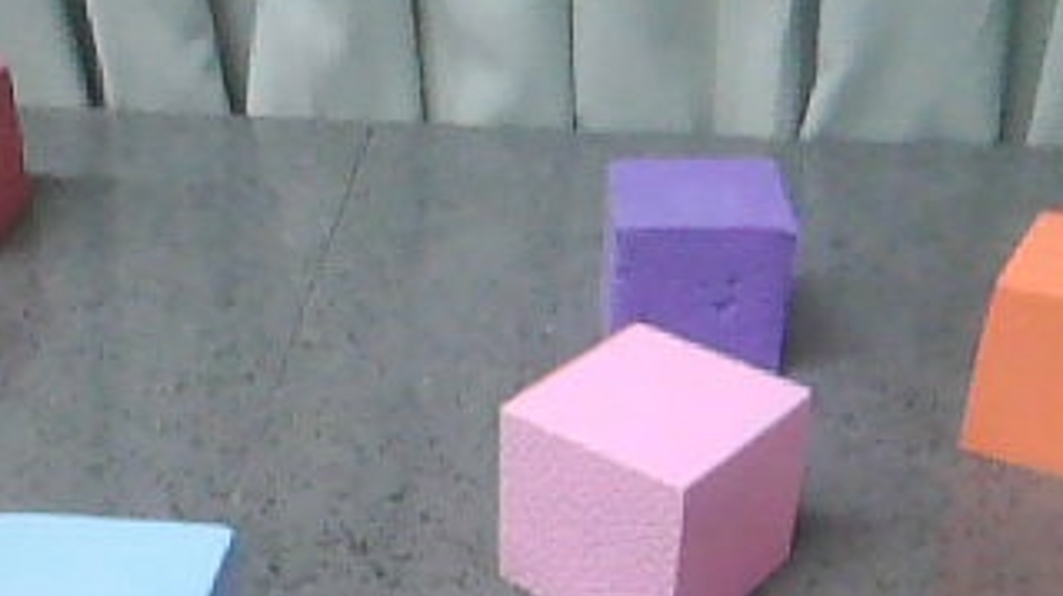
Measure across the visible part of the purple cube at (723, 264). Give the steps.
Actual span ≈ 6.1 cm
Opposite edges: (608, 264), (794, 264)
Span in the image = 794 − 608 = 186 px
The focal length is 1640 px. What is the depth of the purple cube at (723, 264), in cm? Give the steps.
Depth = focal length × actual span / span in the image = 1640 × 6.1 / 186 = 53.8 cm
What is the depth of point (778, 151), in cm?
72.6
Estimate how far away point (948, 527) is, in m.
0.493
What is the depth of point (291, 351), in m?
0.576
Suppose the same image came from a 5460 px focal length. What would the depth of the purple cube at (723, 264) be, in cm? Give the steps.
Depth = focal length × actual span / span in the image = 5460 × 6.1 / 186 = 179.1 cm
